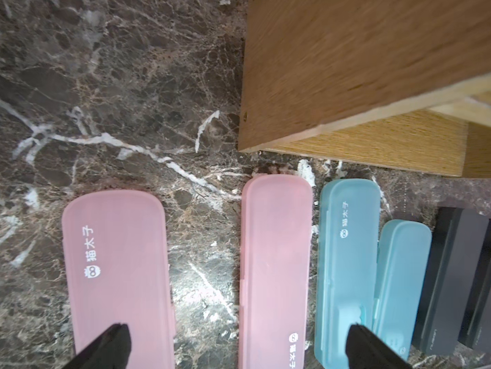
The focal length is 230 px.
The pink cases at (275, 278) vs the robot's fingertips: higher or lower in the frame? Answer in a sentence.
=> In the frame, the pink cases at (275, 278) appears higher than the robot's fingertips.
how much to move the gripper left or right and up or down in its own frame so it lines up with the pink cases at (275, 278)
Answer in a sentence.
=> It's 3.9 cm to the right and 8.2 cm down in the gripper's frame.
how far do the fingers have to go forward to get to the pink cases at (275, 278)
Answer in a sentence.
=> Projected onto the approach axis, the distance from the fingertips to the pink cases at (275, 278) comes to 11.7 cm.
